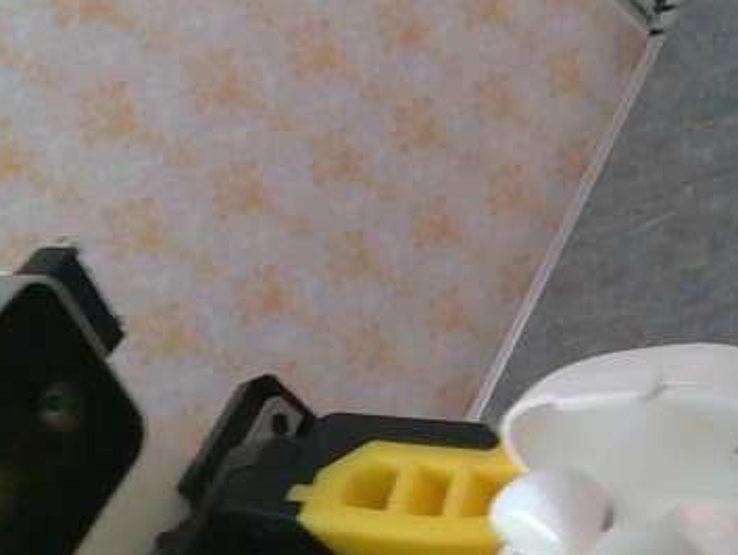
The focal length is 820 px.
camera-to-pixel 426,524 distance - 135 mm
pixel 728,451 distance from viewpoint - 102 mm
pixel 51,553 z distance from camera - 133 mm
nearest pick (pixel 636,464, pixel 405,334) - pixel 636,464
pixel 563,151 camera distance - 876 mm
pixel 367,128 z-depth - 780 mm
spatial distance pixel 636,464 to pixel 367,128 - 690 mm
